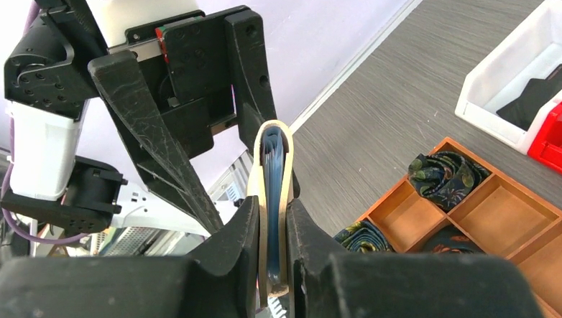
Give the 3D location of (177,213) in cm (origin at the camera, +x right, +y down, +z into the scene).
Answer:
(-16.6, 8.8, 49.8)

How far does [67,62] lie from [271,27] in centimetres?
53.3

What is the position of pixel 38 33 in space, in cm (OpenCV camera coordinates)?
(-19.4, -10.0, 24.6)

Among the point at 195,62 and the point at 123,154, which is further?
the point at 123,154

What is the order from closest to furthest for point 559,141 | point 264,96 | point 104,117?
point 264,96, point 559,141, point 104,117

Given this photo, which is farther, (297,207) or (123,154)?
(123,154)

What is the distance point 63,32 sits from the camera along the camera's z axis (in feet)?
0.75

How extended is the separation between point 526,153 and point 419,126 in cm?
17.6

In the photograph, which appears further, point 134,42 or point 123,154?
point 123,154

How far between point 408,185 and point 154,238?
824 mm

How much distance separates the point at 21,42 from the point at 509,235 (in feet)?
1.84

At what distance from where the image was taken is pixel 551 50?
1.543 feet

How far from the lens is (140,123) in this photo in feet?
0.55

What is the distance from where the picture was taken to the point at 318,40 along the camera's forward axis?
762 millimetres

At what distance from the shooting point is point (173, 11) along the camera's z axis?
0.18 m

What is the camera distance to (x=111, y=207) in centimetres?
43.4

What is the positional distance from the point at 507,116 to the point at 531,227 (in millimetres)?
171

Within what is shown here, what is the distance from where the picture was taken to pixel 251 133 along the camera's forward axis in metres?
0.22

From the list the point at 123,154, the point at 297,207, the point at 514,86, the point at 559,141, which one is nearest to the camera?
the point at 297,207

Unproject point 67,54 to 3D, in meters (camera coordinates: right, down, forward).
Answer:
(-0.169, -0.082, 0.244)

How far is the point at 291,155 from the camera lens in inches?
5.42

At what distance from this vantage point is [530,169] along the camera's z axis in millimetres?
423

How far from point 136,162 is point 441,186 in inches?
14.90
